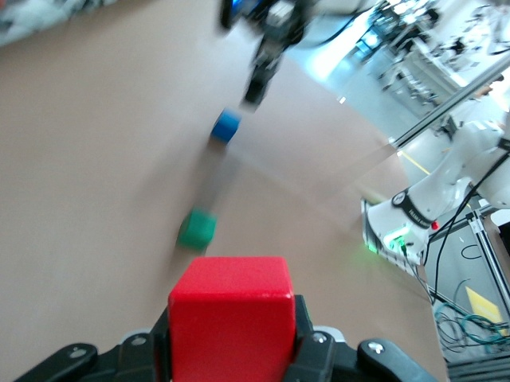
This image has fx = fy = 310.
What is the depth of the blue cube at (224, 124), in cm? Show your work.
Actual span ≈ 5.2 cm
Endpoints: (217, 121), (236, 130)
Apparent span = √((236 − 217)² + (130 − 121)²) = 21 px
Distance from the camera = focal length × actual span / apparent span = 310 × 5.2 / 21 = 76.8 cm
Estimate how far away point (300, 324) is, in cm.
12.9
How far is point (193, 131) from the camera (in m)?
0.746
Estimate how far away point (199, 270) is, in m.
0.148
